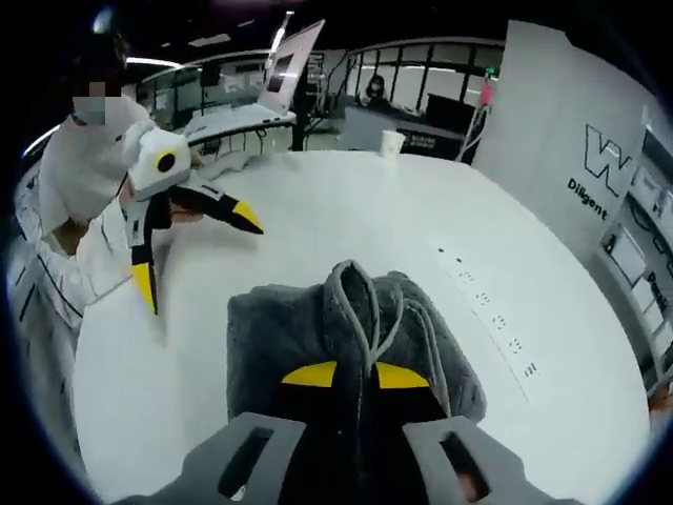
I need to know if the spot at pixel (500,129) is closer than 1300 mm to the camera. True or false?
False.
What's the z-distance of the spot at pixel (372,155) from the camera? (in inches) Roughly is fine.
About 25 in.
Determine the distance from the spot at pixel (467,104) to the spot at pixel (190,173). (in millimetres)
About 3405 mm.
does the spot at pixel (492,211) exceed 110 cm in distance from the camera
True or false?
False.
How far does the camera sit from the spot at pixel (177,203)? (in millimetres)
About 221 mm.
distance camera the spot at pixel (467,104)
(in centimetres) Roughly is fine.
About 219 cm.
